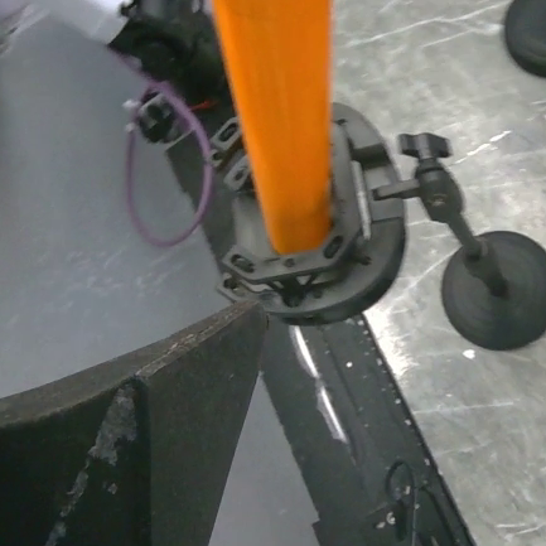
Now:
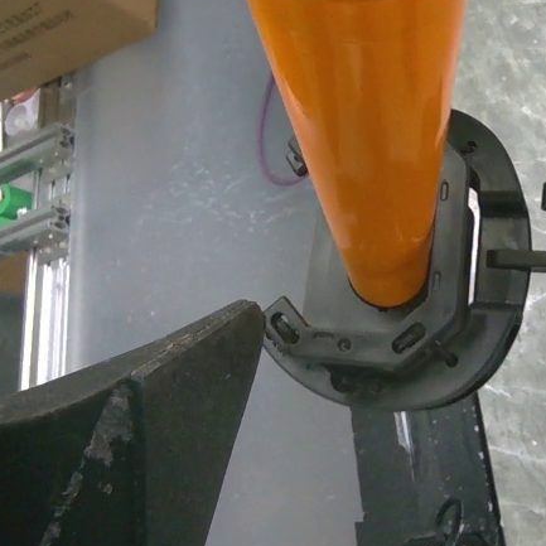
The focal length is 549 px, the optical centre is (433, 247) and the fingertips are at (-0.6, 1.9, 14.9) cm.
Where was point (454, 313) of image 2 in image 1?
[361, 225]
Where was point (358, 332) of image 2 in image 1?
[296, 255]
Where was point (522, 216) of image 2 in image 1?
[388, 163]
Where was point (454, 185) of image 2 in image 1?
[339, 145]
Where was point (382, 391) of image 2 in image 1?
[323, 295]
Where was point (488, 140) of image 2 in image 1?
[354, 115]
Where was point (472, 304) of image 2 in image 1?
[371, 222]
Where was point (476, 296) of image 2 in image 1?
[371, 219]
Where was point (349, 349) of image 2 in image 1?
[294, 265]
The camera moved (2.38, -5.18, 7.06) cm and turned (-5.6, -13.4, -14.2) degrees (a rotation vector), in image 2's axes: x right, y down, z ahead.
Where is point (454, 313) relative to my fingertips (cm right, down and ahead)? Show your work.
In image 1: (361, 225)
Lens distortion: small
Without the rotation = (361, 225) rotated by (5.6, 13.4, 14.2) degrees = (503, 170)
Disparity in y = 170 - 313 = -143 px
Pixels from centre = 170 - 247 = -77 px
Depth = (focal length * move down - pixels from centre * move ahead) / disparity = (549 * (-5.18) - (-77) * 7.06) / (-143) = (-2843.82 - (-543.62)) / (-143) = -2300.2 / (-143) = 16.1 cm
Right of the camera = (x - centre x) * depth / focal length = (454 - 433) * 16.1 / 549 = 0.6 cm
Down from the camera = (y - centre y) * depth / focal length = (313 - 247) * 16.1 / 549 = 1.9 cm
Offset = (right, down, depth) - fingertips = (0.6, 1.9, 16.1) - (-0.6, 1.9, 14.9) = (1.2, 0.0, 1.2) cm
Between the fingers? maybe
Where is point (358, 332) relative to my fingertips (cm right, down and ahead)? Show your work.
In image 1: (296, 255)
Lens distortion: small
Without the rotation = (296, 255) rotated by (5.6, 13.4, 14.2) degrees = (434, 185)
Disparity in y = 185 - 332 = -147 px
Pixels from centre = 185 - 247 = -62 px
Depth = (focal length * move down - pixels from centre * move ahead) / disparity = (549 * (-5.18) - (-62) * 7.06) / (-147) = (-2843.82 - (-437.72)) / (-147) = -2406.1 / (-147) = 16.4 cm
Right of the camera = (x - centre x) * depth / focal length = (358 - 433) * 16.4 / 549 = -2.2 cm
Down from the camera = (y - centre y) * depth / focal length = (332 - 247) * 16.4 / 549 = 2.5 cm
Offset = (right, down, depth) - fingertips = (-2.2, 2.5, 16.4) - (-0.6, 1.9, 14.9) = (-1.6, 0.6, 1.5) cm
Between the fingers? maybe
